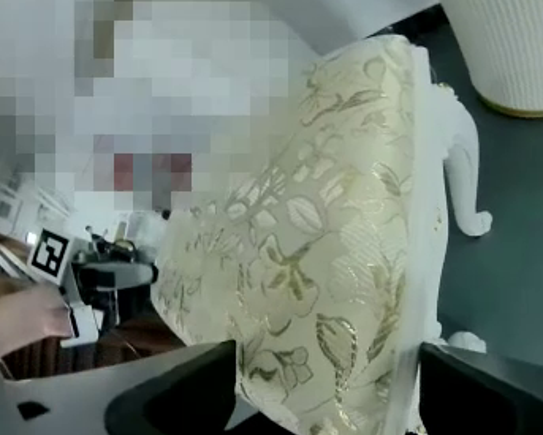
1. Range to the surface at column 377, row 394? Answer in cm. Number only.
6.5
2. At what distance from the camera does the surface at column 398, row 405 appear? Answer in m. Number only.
0.062
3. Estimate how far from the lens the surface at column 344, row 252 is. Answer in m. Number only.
0.088
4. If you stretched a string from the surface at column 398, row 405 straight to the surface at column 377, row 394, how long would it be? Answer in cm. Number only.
0.9
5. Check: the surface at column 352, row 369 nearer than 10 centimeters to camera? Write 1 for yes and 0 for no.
1
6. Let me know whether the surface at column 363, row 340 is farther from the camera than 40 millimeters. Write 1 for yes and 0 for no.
1
